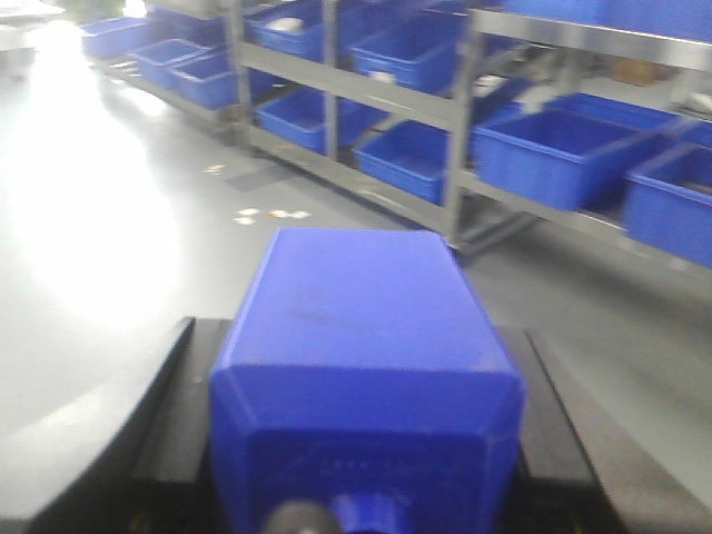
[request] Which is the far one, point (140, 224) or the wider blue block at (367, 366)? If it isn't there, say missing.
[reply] Point (140, 224)
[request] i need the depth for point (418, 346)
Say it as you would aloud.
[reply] Eight centimetres
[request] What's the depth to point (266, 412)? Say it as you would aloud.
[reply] Seven centimetres
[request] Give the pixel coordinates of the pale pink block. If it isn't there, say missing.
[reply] missing
